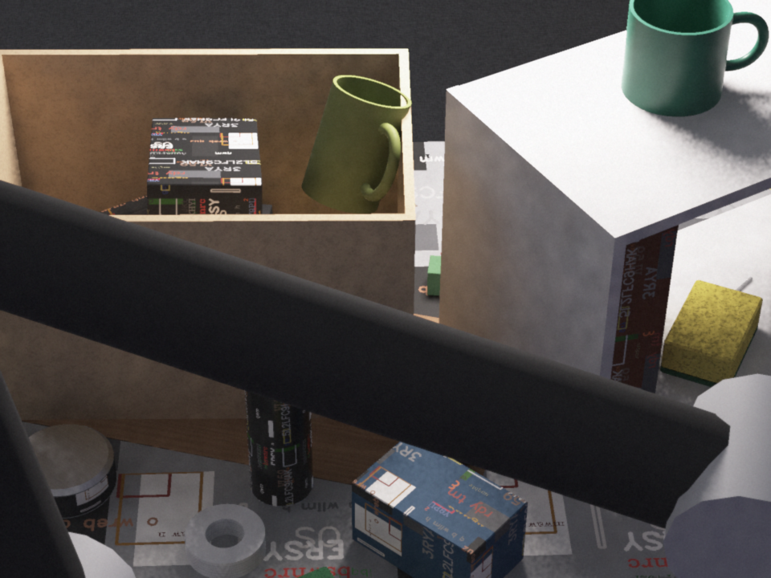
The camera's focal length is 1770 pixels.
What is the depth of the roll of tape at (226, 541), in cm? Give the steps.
Real size ≈ 6.5 cm
Edge pixels: (185, 541), (265, 541)
Size in the image = 265 − 185 = 80 px
Distance from the camera = focal length × real size / size in the image = 1770 × 6.5 / 80 = 143.8 cm
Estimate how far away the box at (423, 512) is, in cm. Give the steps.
Real size ≈ 14.6 cm
Edge pixels: (359, 475), (515, 565)
Size in the image = √((515 − 359)² + (565 − 475)²) = 180 px
Distance from the camera = focal length × real size / size in the image = 1770 × 14.6 / 180 = 143.6 cm
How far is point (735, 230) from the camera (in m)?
1.765
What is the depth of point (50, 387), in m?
1.543
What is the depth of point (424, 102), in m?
3.360
